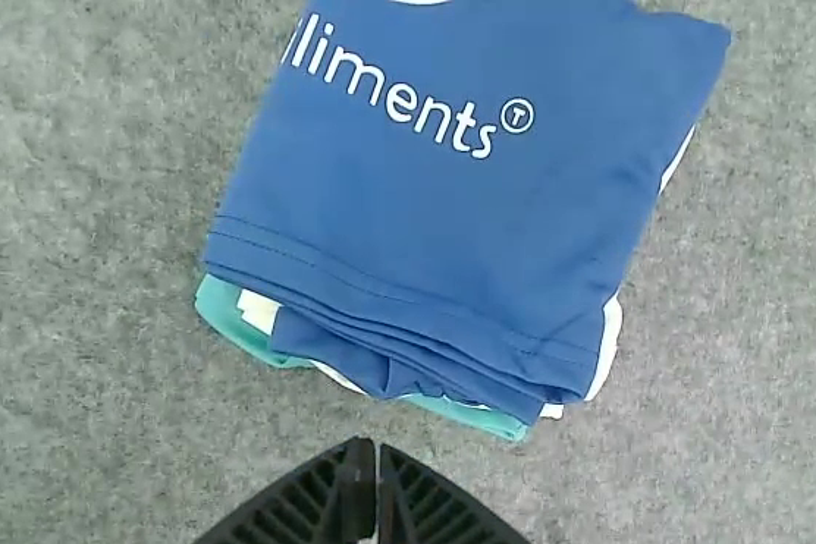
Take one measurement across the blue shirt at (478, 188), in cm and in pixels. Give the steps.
Real size ≈ 14.5 cm
Edge pixels: (259, 108), (634, 246)
Size in the image = √((634 − 259)² + (246 − 108)²) = 400 px
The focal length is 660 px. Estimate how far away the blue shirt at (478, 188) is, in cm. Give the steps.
Distance = focal length × real size / size in the image = 660 × 14.5 / 400 = 23.9 cm
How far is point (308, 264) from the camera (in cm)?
22.7
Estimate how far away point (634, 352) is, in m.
0.348
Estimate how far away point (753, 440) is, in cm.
38.2
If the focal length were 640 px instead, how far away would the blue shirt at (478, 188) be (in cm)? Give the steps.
Distance = focal length × real size / size in the image = 640 × 14.5 / 400 = 23.2 cm
